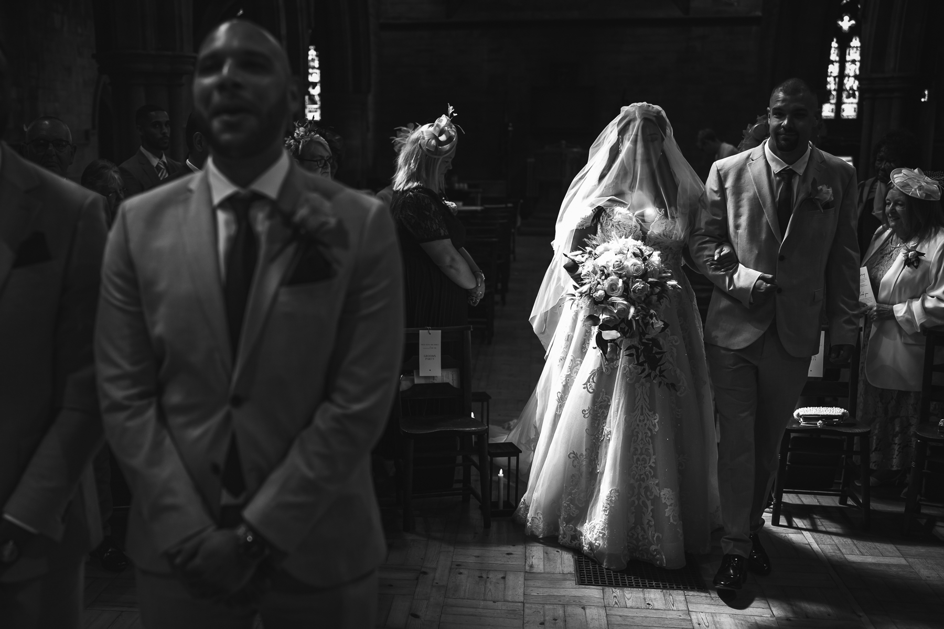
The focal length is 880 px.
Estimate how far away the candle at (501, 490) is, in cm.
463.3
